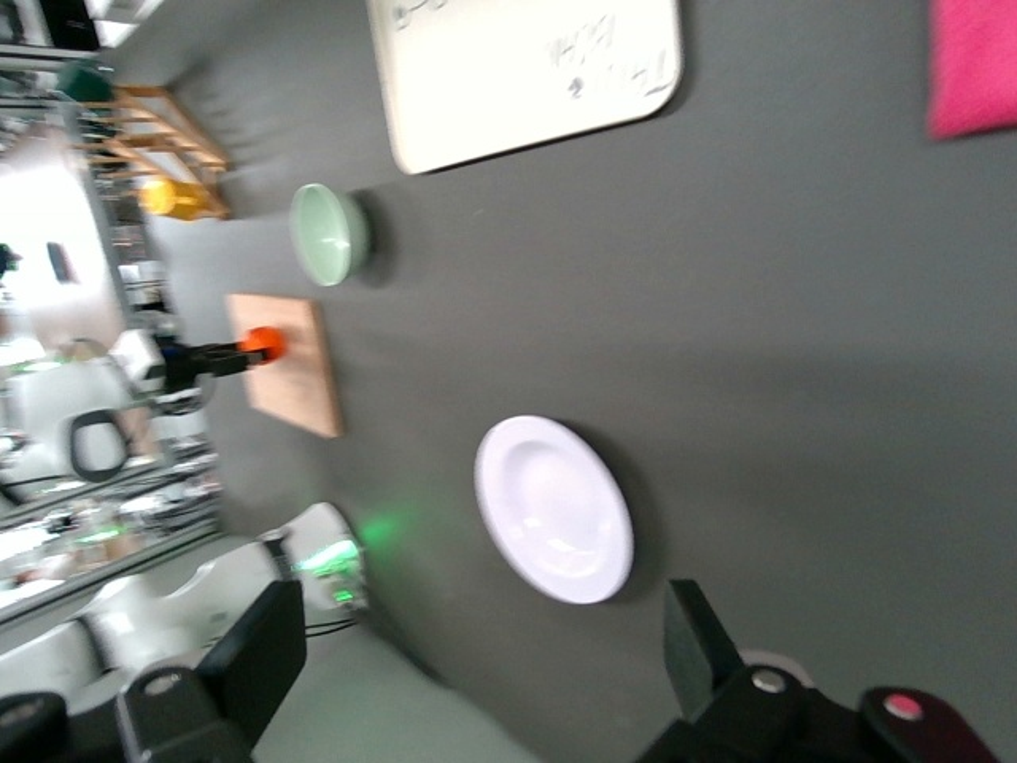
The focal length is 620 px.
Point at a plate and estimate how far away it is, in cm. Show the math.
Location: (549, 496)
Edge pixels: (502, 421), (605, 598)
Size in pixels = sqrt((605 - 502)**2 + (598 - 421)**2) = 205 px
Actual size ~ 22.0 cm
Depth = focal length * actual size / size in pixels = 620 * 22.0 / 205 = 66.5 cm
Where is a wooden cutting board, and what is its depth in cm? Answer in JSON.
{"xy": [291, 388], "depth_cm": 113.9}
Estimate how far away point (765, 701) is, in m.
0.098
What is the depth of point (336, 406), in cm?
105.0
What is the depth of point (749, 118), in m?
0.446
